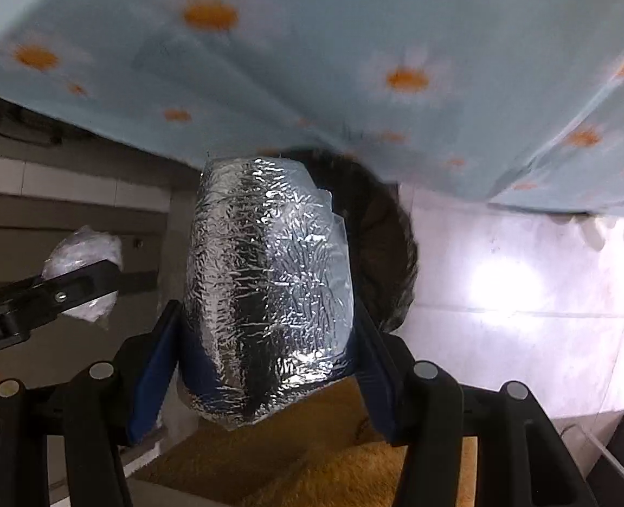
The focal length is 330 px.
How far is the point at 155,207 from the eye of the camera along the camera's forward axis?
0.975 m

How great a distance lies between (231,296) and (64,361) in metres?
0.937

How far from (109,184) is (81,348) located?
0.484 meters

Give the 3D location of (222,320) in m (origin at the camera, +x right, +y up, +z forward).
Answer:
(-0.025, -0.019, 0.091)

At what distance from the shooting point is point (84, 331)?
0.765 metres

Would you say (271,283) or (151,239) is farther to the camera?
(151,239)

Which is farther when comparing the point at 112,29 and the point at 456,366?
the point at 456,366

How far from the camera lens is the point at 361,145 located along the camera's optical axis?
0.945 ft

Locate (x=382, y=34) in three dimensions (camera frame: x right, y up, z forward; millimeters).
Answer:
(30, 82, 106)

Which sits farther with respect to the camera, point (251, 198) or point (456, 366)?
point (456, 366)

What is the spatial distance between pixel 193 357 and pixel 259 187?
0.055 metres

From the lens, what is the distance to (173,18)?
0.319ft

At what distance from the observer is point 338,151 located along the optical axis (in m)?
0.330

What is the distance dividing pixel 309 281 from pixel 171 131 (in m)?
0.247

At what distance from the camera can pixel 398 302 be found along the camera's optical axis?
352 millimetres

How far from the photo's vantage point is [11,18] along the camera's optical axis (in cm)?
6.9

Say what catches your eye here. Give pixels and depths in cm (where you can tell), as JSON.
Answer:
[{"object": "orange fluffy fabric", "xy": [319, 462]}, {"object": "silver foil wrapper", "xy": [265, 288], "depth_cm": 9.1}]

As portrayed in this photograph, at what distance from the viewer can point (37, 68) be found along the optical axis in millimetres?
116
